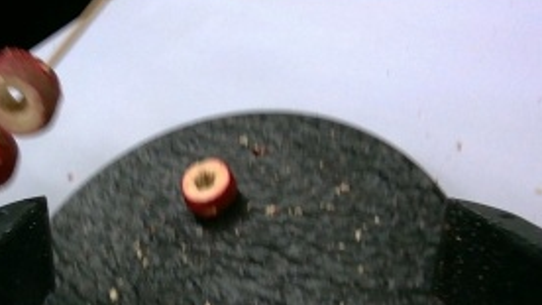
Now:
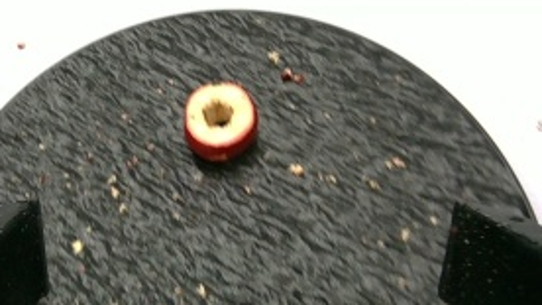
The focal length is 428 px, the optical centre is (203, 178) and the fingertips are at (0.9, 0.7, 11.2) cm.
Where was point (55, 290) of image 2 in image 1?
out of view
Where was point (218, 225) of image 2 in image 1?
[217, 259]
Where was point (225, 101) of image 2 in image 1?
[208, 169]
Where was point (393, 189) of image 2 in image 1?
[345, 208]
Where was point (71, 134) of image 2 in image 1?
[105, 219]
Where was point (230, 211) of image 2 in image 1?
[225, 248]
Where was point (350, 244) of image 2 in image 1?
[318, 252]
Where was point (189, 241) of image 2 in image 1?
[196, 275]
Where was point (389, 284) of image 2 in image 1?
[352, 274]
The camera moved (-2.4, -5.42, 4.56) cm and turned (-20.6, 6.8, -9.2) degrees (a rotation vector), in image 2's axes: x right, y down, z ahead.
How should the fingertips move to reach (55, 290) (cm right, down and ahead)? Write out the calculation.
Match in image 1: out of view, so can't triangulate
Estimated depth ≈ 15.5 cm
Right of the camera = (x − centre x) × depth / focal length = (55 − 203) × 15.5 / 428 = -5.4 cm
Down from the camera = (y − centre y) × depth / focal length = (290 − 178) × 15.5 / 428 = 4.1 cm
From the fingertips = (right, down, depth) − fingertips = (-5.4, 4.1, 15.5) − (0.9, 0.7, 11.2) = (-6.3, 3.4, 4.3) cm
Between the fingers? no
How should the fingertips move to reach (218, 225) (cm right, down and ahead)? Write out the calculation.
Match in image 1: (217, 259)
Lens distortion: small
Without the rotation = (217, 259) rotated by (20.6, -6.8, 9.2) degrees = (165, 101)
Shift in y = 101 − 225 = -124 px
Pixels from centre = 101 − 178 = -77 px
Depth = (focal length × move down − pixels from centre × move ahead) / shift = (428 × (-5.42) − (-77) × 4.56) / (-124) = (-2319.76 − (-351.12)) / (-124) = -1968.64 / (-124) = 15.9 cm
Right of the camera = (x − centre x) × depth / focal length = (218 − 203) × 15.9 / 428 = 0.6 cm
Down from the camera = (y − centre y) × depth / focal length = (225 − 178) × 15.9 / 428 = 1.7 cm
From the fingertips = (right, down, depth) − fingertips = (0.6, 1.7, 15.9) − (0.9, 0.7, 11.2) = (-0.3, 1.0, 4.7) cm
Between the fingers? no
